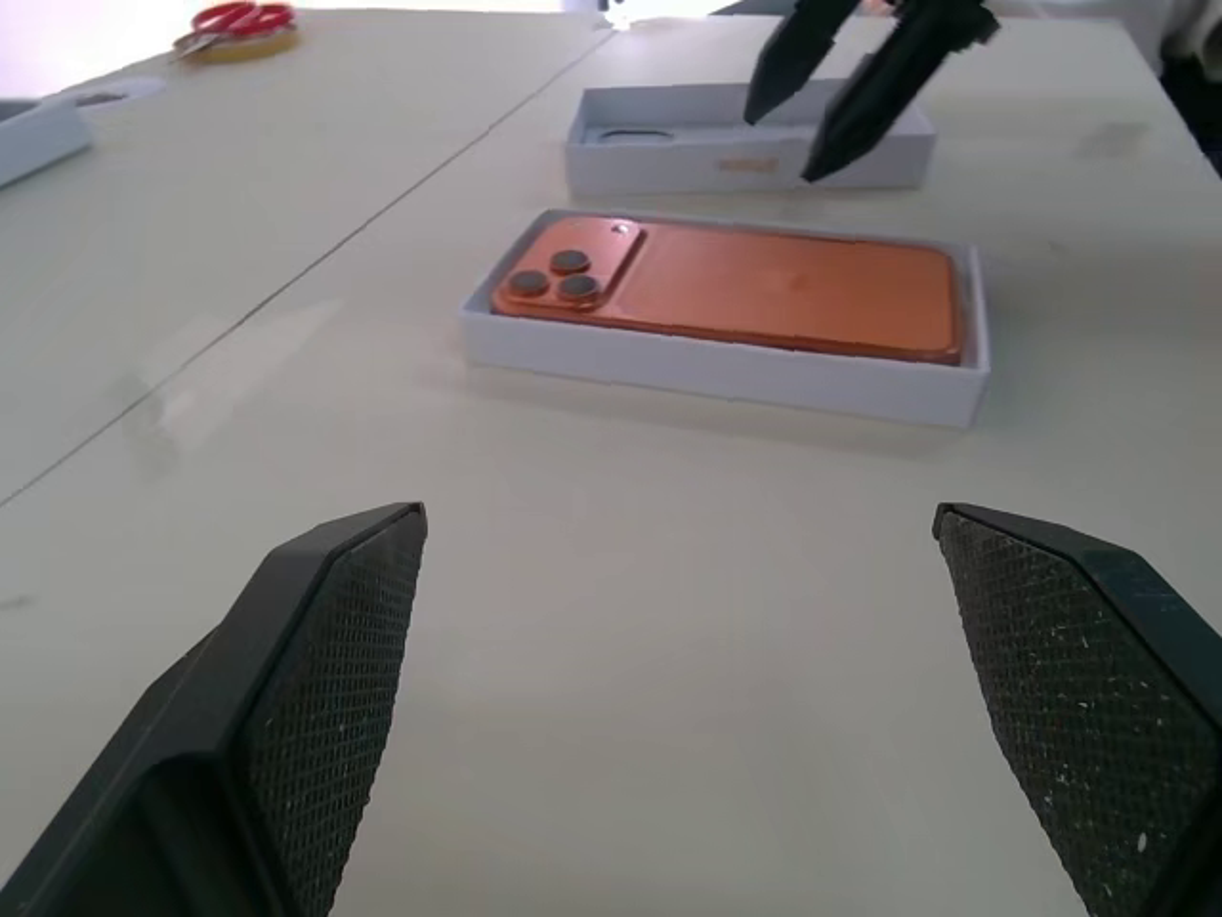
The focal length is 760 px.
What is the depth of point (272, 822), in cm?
5.9
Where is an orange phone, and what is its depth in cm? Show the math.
Location: (770, 287)
Edges: (515, 264), (958, 307)
Size in pixels = sqrt((958 - 515)**2 + (307 - 264)**2) = 445 px
Actual size ~ 15.9 cm
Distance = focal length * actual size / size in pixels = 760 * 15.9 / 445 = 27.2 cm
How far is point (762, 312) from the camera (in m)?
0.26
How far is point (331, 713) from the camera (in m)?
0.07
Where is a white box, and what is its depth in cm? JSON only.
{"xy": [919, 392], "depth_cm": 23.8}
